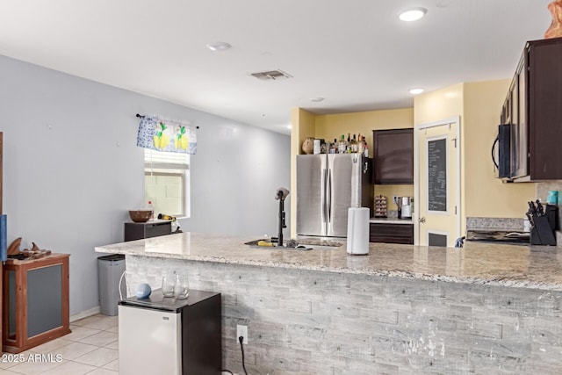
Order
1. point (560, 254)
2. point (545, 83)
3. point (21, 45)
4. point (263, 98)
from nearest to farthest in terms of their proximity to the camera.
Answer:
1. point (545, 83)
2. point (560, 254)
3. point (21, 45)
4. point (263, 98)

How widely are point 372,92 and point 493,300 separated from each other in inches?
134

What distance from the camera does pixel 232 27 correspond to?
9.95 feet

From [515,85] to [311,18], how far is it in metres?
1.39

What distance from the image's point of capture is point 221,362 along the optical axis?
2818 millimetres

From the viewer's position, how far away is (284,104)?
232 inches

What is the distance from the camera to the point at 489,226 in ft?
14.9

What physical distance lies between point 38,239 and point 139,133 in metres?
1.73

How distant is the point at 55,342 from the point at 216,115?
405 centimetres

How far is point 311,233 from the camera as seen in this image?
584cm

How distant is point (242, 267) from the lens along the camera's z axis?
109 inches

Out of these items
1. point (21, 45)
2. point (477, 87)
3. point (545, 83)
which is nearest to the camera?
point (545, 83)

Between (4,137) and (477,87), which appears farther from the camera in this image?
(477,87)

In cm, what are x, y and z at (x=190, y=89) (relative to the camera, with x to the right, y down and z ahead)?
(-107, -115, 492)

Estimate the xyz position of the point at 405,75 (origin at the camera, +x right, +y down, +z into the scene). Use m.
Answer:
(1.27, -1.15, 4.30)

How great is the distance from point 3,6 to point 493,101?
4.43 meters

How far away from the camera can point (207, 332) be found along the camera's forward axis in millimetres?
2629

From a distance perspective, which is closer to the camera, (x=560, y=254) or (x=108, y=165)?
(x=560, y=254)

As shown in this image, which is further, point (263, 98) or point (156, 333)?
point (263, 98)

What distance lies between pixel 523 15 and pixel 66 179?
13.9 ft

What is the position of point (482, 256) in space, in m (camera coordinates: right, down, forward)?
(1.16, 0.39, 2.41)

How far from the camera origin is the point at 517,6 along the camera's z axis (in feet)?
8.81

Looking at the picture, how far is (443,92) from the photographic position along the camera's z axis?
4.88 m
